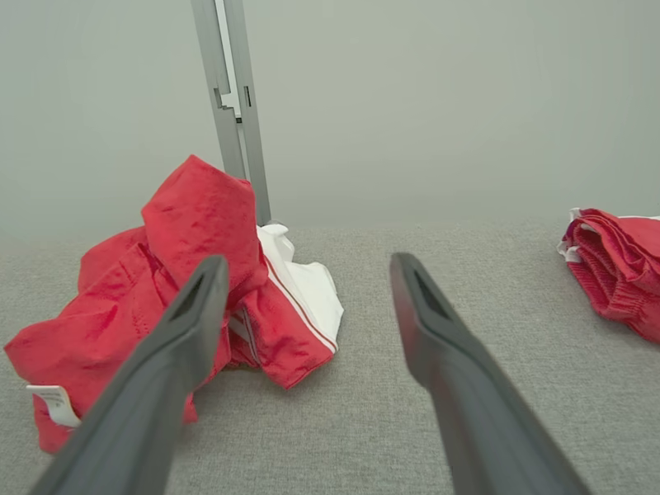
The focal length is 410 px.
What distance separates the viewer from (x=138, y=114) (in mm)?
717

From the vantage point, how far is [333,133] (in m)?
0.731

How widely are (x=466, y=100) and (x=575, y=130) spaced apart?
198 mm

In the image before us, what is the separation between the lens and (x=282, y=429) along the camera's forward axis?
24.2 cm

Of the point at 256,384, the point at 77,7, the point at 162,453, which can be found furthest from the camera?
the point at 77,7

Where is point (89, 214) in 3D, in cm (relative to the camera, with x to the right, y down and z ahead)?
(-50.9, -7.0, 81.4)

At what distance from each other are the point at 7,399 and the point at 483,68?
2.451 feet

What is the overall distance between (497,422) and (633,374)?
0.268 m

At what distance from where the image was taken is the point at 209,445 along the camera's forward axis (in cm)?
23.4

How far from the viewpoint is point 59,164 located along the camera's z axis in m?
0.764

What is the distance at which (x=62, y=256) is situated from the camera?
452 millimetres

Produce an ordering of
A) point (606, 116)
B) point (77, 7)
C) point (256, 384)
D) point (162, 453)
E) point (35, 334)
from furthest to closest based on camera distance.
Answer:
point (606, 116) > point (77, 7) > point (256, 384) > point (35, 334) > point (162, 453)

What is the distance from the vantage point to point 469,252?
1.357ft

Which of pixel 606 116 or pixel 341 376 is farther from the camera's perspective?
pixel 606 116

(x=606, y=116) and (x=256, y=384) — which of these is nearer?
(x=256, y=384)

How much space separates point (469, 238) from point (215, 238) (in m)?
0.302

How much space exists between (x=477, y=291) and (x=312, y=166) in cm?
47.6

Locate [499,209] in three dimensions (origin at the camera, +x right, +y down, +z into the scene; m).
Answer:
(0.317, -0.071, 0.795)

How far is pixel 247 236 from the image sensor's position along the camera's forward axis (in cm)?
25.2

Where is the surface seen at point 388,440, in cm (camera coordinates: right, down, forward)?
(3.2, 10.8, 23.5)

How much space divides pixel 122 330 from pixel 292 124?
577 millimetres

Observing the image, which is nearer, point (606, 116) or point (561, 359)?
point (561, 359)

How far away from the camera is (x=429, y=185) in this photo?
2.545ft
